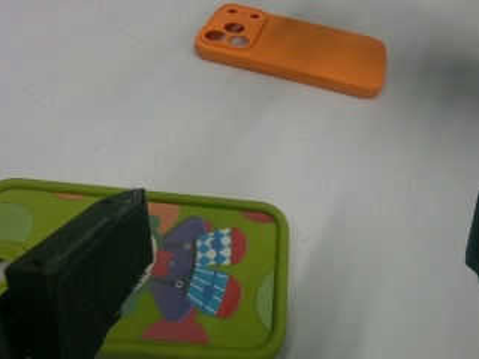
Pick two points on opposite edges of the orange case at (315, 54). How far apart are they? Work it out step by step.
Actual span ≈ 15.2 cm
Endpoints: (202, 27), (385, 72)
Apparent span = √((385 - 202)² + (72 - 27)²) = 188 px
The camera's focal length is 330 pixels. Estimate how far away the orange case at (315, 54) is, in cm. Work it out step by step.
Distance = focal length · actual span / apparent span = 330 · 15.2 / 188 = 26.7 cm
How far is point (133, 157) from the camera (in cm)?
19.3
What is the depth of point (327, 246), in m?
0.173
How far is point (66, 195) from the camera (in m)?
0.161
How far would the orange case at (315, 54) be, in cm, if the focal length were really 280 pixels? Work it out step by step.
Distance = focal length · actual span / apparent span = 280 · 15.2 / 188 = 22.6 cm
